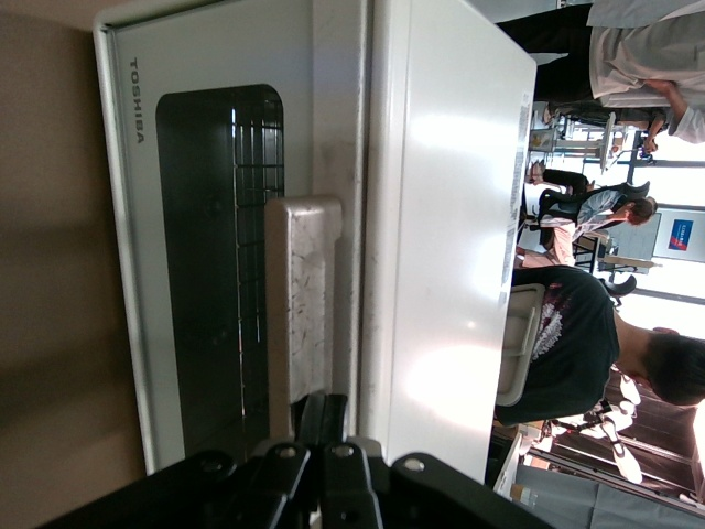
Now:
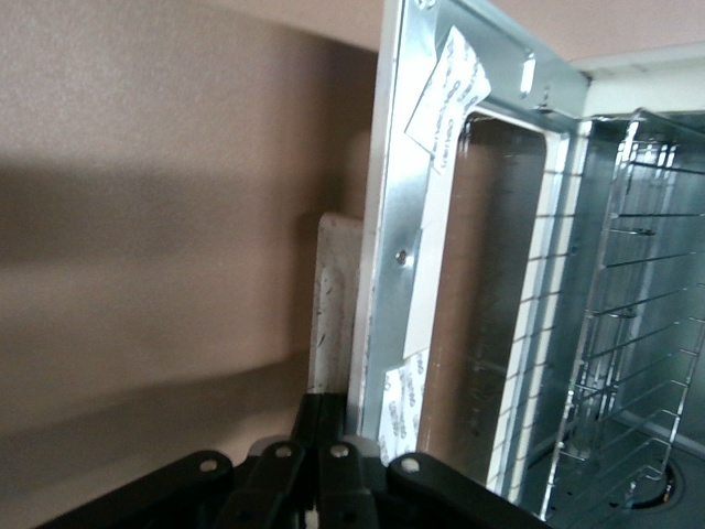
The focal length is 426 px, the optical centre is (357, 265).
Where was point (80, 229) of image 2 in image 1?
out of view
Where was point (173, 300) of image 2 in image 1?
out of view
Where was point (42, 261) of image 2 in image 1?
out of view
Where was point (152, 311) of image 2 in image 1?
out of view
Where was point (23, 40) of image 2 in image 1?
out of view
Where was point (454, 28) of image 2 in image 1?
out of view
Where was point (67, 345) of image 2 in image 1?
out of view
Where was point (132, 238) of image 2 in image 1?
out of view
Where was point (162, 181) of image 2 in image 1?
out of view
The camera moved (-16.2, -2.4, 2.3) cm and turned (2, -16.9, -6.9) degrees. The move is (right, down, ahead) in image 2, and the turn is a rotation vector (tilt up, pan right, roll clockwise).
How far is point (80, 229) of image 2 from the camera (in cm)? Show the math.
Same point in image 1: out of view, so can't triangulate
Depth ≈ 13.1 cm
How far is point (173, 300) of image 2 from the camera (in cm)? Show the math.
Same point in image 1: out of view, so can't triangulate
Depth ≈ 15.4 cm
